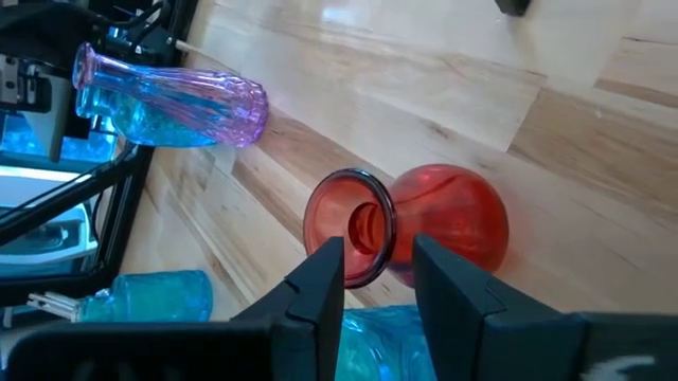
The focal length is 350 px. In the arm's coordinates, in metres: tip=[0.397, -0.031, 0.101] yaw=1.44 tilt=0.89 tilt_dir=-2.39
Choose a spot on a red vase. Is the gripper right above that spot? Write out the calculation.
Red vase: at (441, 202)
Spot straight below the gripper: (390, 250)
Gap right in the image ~ -0.007 m (as if seen from straight overhead; perspective puts the point's pixel right of the landing spot)
Gap up in the image ~ 0.020 m
Image right, in the arm's axes = (cos(yaw), sin(yaw)) = (cos(1.44), sin(1.44)) = (0.130, 0.991)
Image up, in the arm's axes = (-sin(yaw), cos(yaw)) = (-0.991, 0.130)
Move = gap right * image right + gap up * image up = -0.007 * (0.130, 0.991) + 0.020 * (-0.991, 0.130) = (-0.021, -0.004) m
Goal = tip + move = (0.397, -0.031) + (-0.021, -0.004) = (0.376, -0.035) m
Distance to move = sqrt((-0.021)**2 + (-0.004)**2) = 0.021 m
Lined up (within 0.02 m)? 0.021 >= 0.02, so no
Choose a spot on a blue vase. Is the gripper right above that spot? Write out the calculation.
Blue vase: at (142, 122)
Spot straight below the gripper: (390, 250)
Gap right in the image ~ -0.280 m
Gap up in the image ~ 0.115 m
Image right, in the arm's axes = (cos(yaw), sin(yaw)) = (cos(1.44), sin(1.44)) = (0.130, 0.991)
Image up, in the arm's axes = (-sin(yaw), cos(yaw)) = (-0.991, 0.130)
Move = gap right * image right + gap up * image up = -0.280 * (0.130, 0.991) + 0.115 * (-0.991, 0.130) = (-0.150, -0.263) m
Goal = tip + move = (0.397, -0.031) + (-0.150, -0.263) = (0.247, -0.294) m
Distance to move = sqrt((-0.150)**2 + (-0.263)**2) = 0.303 m
Lined up (within 0.02 m)? 0.303 >= 0.02, so no
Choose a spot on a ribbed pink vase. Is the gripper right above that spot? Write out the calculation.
Ribbed pink vase: at (210, 100)
Spot straight below the gripper: (390, 250)
Gap right in the image ~ -0.222 m
Gap up in the image ~ 0.131 m
Image right, in the arm's axes = (cos(yaw), sin(yaw)) = (cos(1.44), sin(1.44)) = (0.130, 0.991)
Image up, in the arm's axes = (-sin(yaw), cos(yaw)) = (-0.991, 0.130)
Move = gap right * image right + gap up * image up = -0.222 * (0.130, 0.991) + 0.131 * (-0.991, 0.130) = (-0.159, -0.203) m
Goal = tip + move = (0.397, -0.031) + (-0.159, -0.203) = (0.238, -0.234) m
Distance to move = sqrt((-0.159)**2 + (-0.203)**2) = 0.258 m
Lined up (within 0.02 m)? 0.258 >= 0.02, so no
